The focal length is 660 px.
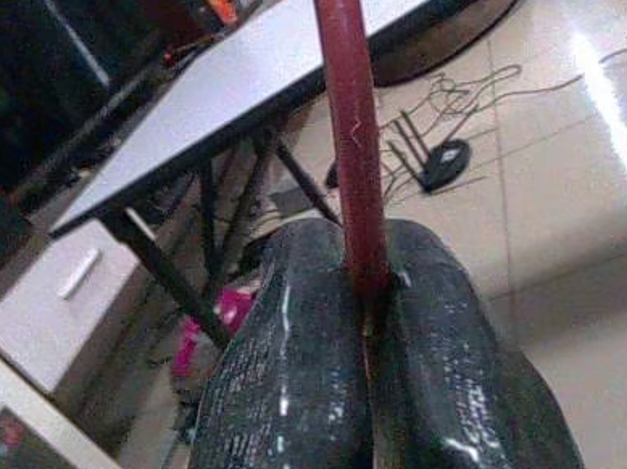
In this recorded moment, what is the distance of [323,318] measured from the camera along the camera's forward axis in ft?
0.222

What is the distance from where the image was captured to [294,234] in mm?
85

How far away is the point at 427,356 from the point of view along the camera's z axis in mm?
67

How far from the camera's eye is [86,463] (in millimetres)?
1242

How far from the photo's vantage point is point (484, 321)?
72 mm

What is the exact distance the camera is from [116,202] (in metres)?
0.832

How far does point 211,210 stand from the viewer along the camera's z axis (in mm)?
954

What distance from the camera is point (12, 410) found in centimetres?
118.1
